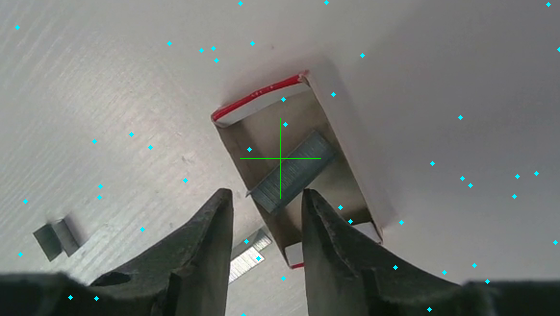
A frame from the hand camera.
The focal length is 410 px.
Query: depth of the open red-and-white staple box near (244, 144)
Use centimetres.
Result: It's 15.6 cm away.
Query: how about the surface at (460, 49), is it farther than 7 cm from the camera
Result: Yes.
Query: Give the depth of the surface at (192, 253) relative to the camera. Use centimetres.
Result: The camera is 8.7 cm from the surface at (192, 253).
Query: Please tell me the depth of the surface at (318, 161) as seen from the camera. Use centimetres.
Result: Approximately 14.6 cm.
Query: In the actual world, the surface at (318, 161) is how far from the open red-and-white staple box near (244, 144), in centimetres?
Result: About 2.9 cm apart.
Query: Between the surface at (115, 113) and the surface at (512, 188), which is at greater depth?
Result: The surface at (115, 113) is more distant.
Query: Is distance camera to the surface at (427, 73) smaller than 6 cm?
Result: No.
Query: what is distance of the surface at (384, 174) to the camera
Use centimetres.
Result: Somewhere near 15.1 cm.
